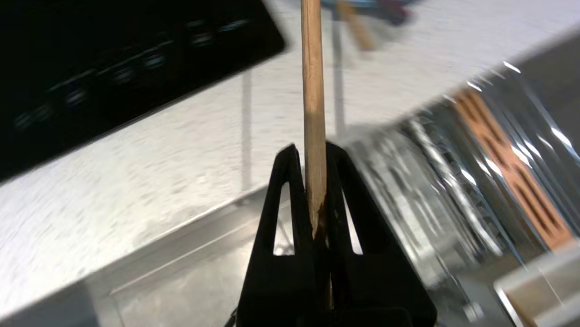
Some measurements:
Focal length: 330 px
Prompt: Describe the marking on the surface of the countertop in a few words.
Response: fine speckles

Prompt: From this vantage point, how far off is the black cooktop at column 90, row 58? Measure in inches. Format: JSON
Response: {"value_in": 11.5}

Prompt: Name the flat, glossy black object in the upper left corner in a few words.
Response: a black cooktop

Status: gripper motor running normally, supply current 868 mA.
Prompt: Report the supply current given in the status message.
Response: 868 mA

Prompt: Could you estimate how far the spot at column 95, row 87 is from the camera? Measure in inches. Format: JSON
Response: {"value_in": 11.3}

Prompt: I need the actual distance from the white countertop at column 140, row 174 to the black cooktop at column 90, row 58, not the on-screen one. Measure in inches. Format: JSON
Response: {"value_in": 4.7}

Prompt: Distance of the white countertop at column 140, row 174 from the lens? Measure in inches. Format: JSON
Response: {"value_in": 11.0}

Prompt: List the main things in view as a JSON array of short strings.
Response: ["gripper", "wooden stick", "cooktop", "countertop", "open drawer", "utensils"]

